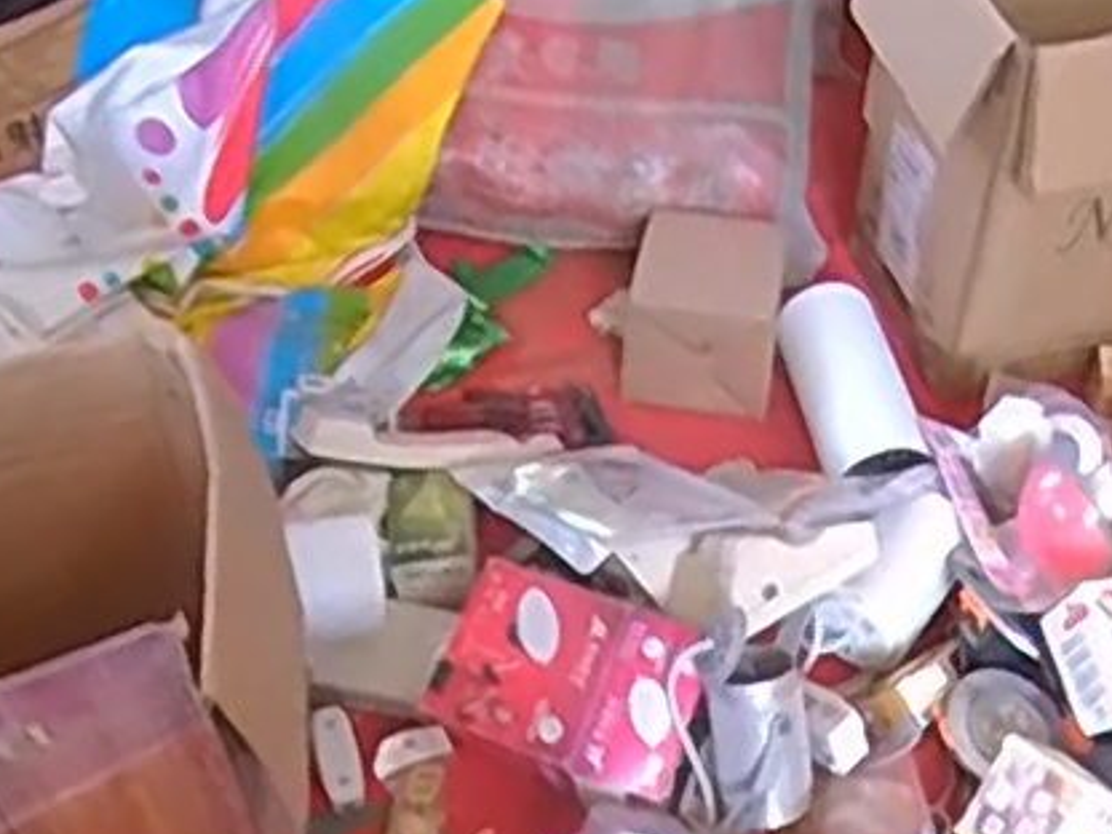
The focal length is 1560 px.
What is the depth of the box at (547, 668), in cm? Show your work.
Opposite edges: (439, 658), (687, 746)
Actual size ~ 15.6 cm
Size in pixels = sqrt((687 - 439)**2 + (746 - 658)**2) = 263 px
Depth = focal length * actual size / size in pixels = 1560 * 15.6 / 263 = 92.5 cm
